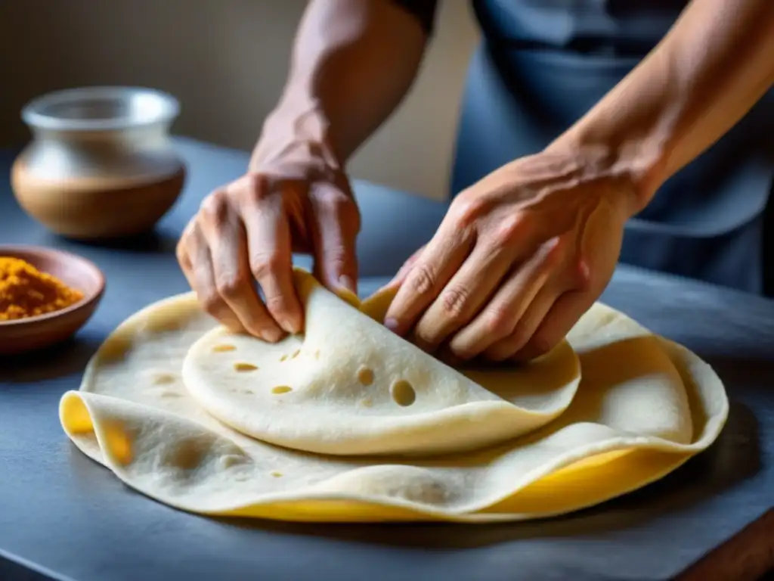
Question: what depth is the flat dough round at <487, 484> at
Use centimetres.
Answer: 83.5 centimetres

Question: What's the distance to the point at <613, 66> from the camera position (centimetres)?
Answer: 119.6 centimetres

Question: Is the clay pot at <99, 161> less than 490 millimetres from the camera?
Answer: No

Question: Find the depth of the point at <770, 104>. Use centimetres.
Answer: 114.9 centimetres

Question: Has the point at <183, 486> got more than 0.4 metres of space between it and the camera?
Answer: Yes

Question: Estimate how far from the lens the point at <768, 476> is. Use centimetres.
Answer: 85.6 centimetres

